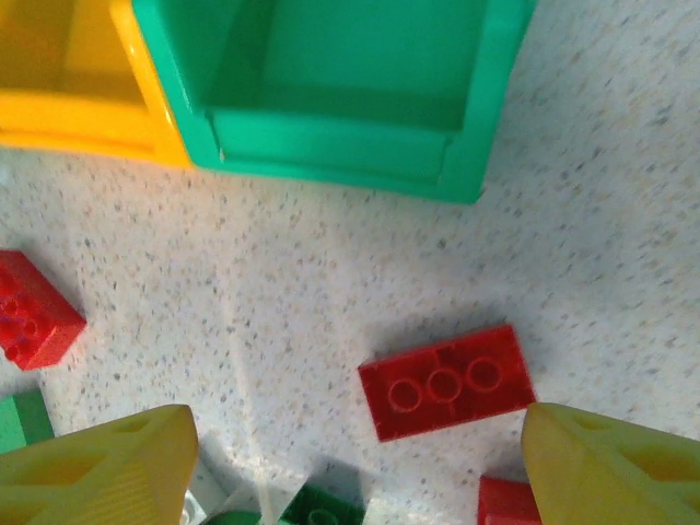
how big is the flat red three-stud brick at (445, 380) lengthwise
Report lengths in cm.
6.3cm.

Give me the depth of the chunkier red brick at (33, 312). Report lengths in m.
0.215m.

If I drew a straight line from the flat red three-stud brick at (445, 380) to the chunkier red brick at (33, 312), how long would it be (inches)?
8.1in.

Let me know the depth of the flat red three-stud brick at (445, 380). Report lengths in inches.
6.7in.

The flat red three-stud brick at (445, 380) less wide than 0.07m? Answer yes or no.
Yes.

